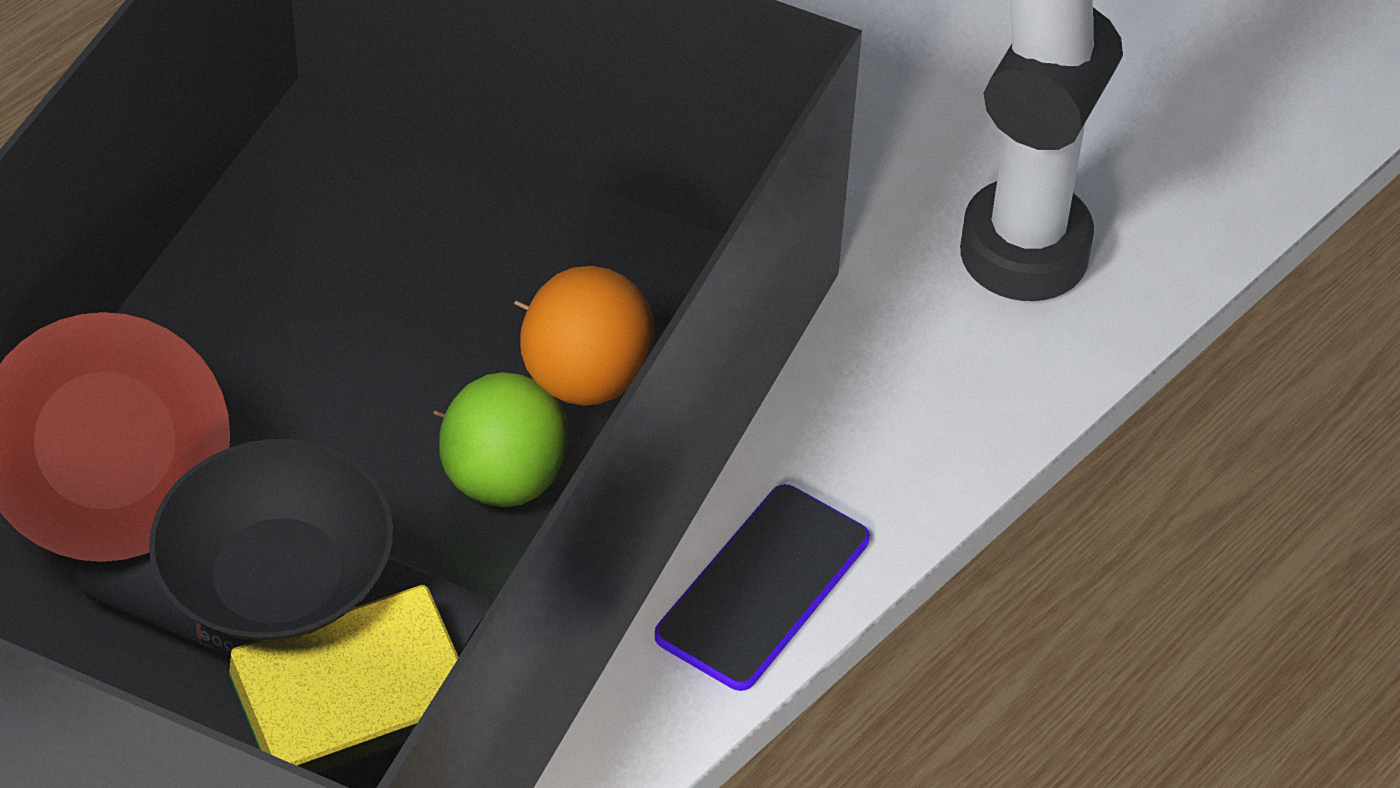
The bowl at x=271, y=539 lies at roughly 1.81 m from the camera.
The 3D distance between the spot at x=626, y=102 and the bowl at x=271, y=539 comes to 0.42 m.
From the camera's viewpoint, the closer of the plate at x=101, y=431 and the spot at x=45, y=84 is the plate at x=101, y=431.
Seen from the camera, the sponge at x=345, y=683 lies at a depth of 1.76 m.
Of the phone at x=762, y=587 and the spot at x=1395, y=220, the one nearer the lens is the phone at x=762, y=587.
